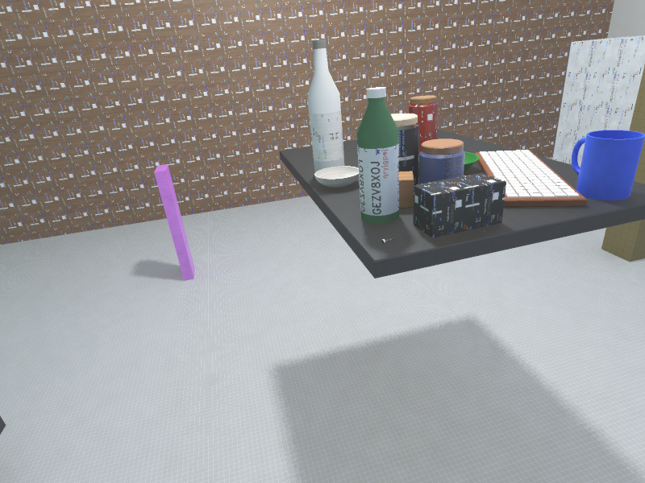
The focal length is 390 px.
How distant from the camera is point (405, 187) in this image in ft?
2.335

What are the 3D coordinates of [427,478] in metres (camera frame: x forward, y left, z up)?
(1.064, -0.285, -0.643)

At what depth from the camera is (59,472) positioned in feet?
3.879

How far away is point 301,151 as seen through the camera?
49.49 inches

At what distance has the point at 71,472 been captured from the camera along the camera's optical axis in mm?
1179

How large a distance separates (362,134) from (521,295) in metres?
1.491

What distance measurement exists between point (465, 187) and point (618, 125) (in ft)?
7.612

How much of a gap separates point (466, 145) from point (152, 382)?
1381mm

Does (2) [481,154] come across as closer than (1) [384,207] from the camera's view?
No

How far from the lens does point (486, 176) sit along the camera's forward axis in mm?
632

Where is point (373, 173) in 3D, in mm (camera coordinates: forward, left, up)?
(638, -83, 111)

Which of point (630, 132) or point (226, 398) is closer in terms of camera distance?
point (630, 132)

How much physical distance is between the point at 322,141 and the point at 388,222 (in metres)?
0.342

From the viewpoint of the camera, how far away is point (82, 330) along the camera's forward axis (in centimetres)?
184.3

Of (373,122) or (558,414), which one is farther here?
(558,414)

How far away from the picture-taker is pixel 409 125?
770 millimetres

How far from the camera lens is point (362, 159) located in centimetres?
64.2
